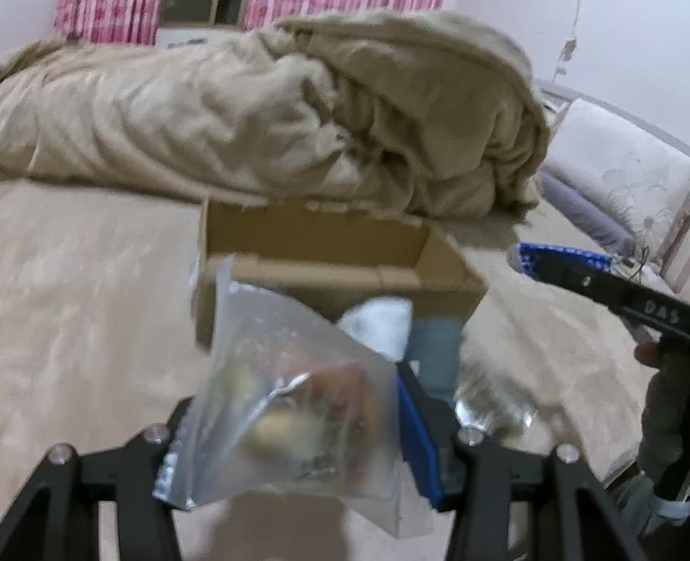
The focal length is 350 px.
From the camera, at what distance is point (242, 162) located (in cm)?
42.0

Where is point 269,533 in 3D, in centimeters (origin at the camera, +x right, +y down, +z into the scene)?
(-4.0, 14.6, 15.6)

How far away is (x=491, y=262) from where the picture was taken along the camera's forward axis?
20.65 inches

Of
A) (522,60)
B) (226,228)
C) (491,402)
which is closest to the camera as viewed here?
(491,402)

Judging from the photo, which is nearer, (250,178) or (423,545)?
(423,545)

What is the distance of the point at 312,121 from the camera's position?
432 millimetres

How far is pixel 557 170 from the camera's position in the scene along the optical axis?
1179 mm

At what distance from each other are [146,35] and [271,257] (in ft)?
8.72

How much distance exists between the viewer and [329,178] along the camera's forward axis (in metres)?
0.47

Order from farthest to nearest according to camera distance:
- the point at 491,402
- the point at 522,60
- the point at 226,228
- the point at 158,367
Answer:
the point at 522,60 > the point at 226,228 > the point at 491,402 > the point at 158,367

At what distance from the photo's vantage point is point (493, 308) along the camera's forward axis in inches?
16.00

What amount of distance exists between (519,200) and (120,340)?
2.761ft

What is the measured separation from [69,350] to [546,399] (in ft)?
1.42

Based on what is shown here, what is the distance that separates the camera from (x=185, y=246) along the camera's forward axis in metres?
0.34

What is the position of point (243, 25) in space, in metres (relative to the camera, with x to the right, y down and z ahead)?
(-0.714, -1.953, 2.009)

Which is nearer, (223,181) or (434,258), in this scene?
(434,258)

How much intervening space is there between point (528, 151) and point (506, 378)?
0.45m

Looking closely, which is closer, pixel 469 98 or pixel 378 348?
pixel 378 348

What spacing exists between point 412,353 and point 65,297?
29.1 centimetres

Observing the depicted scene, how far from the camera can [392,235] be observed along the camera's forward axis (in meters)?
0.38

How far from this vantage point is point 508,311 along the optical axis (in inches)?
16.14

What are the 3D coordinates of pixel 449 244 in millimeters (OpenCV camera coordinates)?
(115, -39, 364)

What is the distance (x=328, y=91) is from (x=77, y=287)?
0.42m
